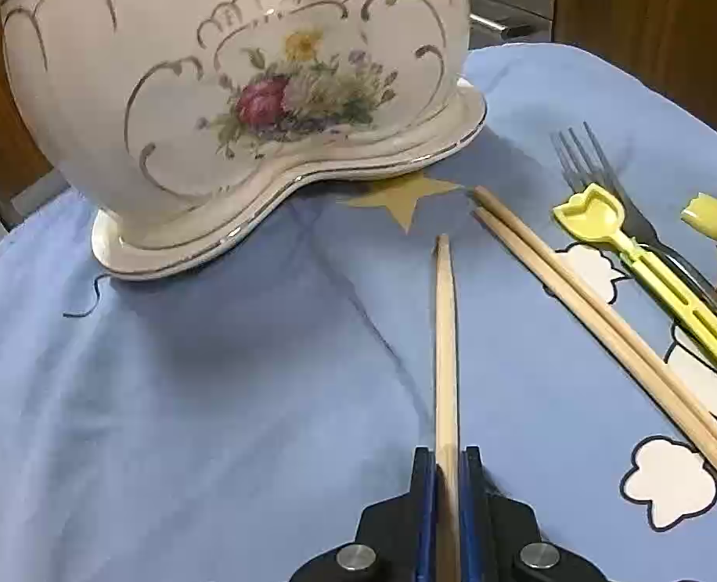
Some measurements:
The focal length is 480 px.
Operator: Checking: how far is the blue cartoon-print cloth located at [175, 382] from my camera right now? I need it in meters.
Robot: Approximately 0.156 m
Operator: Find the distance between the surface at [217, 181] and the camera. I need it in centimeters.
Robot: Approximately 16.5 cm
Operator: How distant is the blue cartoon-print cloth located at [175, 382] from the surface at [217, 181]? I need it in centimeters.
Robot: Approximately 7.1 cm
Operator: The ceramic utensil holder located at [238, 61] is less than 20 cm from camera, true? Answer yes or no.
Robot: Yes
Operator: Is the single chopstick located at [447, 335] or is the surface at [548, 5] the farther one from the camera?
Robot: The surface at [548, 5]
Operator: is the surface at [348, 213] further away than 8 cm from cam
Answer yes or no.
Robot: Yes
